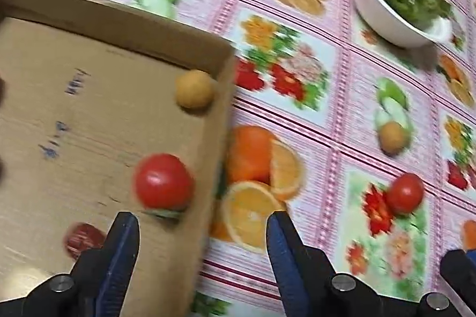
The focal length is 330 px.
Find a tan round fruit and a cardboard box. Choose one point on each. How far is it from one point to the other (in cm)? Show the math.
Tan round fruit: at (195, 89), depth ≈ 21.9 cm
Cardboard box: at (88, 67), depth ≈ 22.7 cm
Offset across the image ≈ 8.0 cm
Depth offset = 22.7 − 21.9 = 0.8 cm
Total distance = √(offset across the image² + depth offset²) = √(8.0² + 0.8²) = 8.0 cm
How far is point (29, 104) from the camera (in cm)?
20.1
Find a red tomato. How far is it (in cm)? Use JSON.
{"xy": [404, 195], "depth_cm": 21.2}
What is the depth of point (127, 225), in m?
0.109
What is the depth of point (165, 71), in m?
0.241
